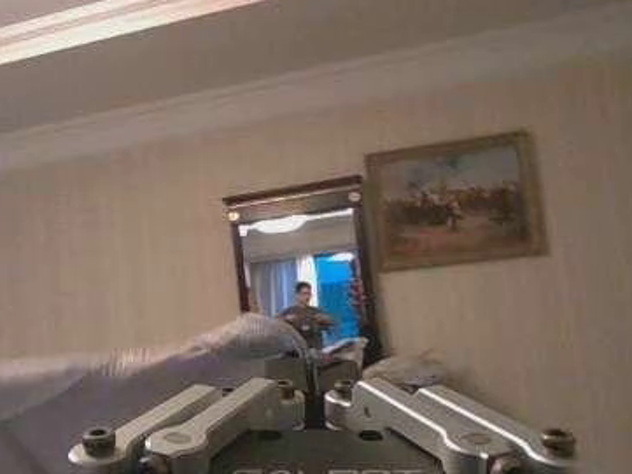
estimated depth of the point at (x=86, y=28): 289.6 cm
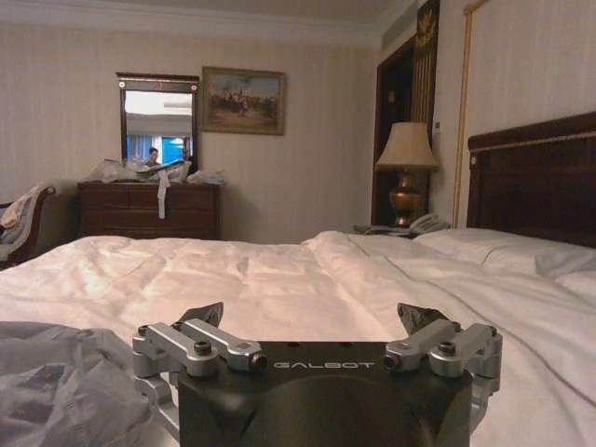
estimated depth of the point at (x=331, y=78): 375.3 cm
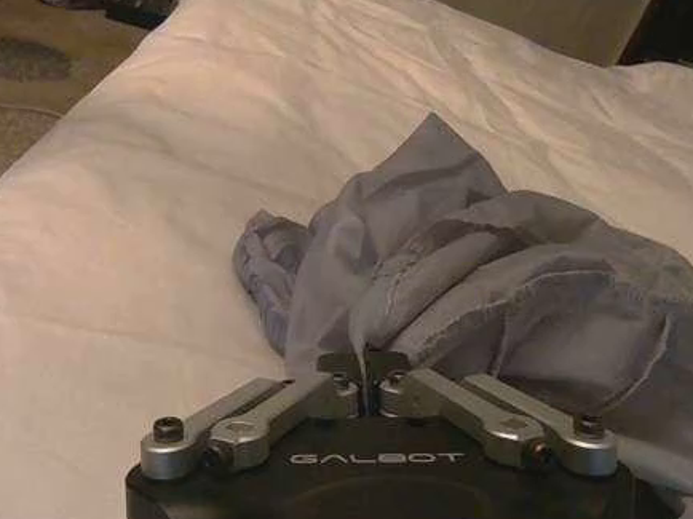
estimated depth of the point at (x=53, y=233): 35.5 cm
